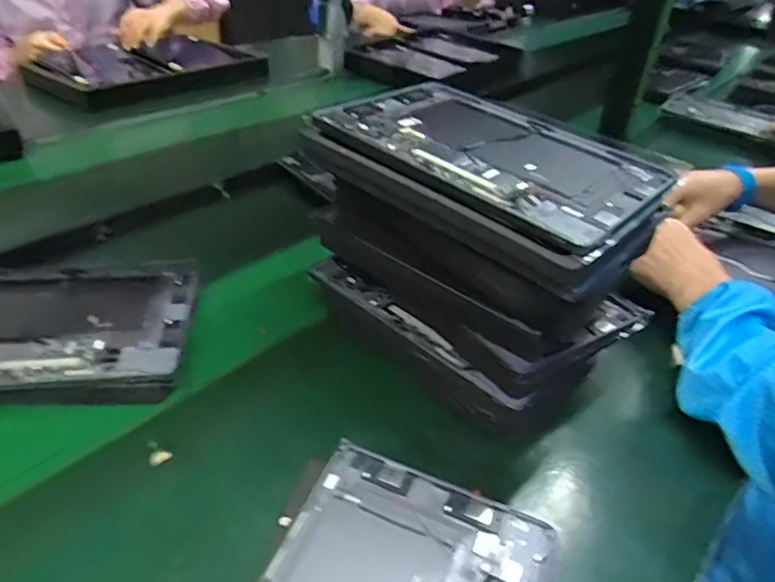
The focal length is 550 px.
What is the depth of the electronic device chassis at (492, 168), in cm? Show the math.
Endpoints: (352, 101), (639, 225)
Actual size ≈ 25.7 cm
Size in pixels = √((639 - 352)² + (225 - 101)²) = 313 px
Distance = focal length × actual size / size in pixels = 550 × 25.7 / 313 = 45.2 cm
